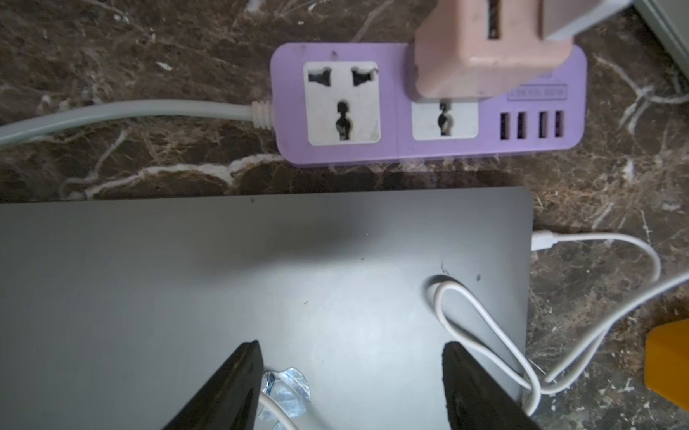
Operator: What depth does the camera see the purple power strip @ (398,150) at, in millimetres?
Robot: Around 123 mm.
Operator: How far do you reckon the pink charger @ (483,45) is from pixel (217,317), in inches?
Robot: It's about 6.3 in.
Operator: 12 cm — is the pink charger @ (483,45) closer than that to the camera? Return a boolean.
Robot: True
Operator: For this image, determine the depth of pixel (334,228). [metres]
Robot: Around 0.141 m.
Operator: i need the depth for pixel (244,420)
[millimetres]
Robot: Its depth is about 84 mm.
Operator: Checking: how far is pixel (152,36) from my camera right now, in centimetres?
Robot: Roughly 13.1 cm.
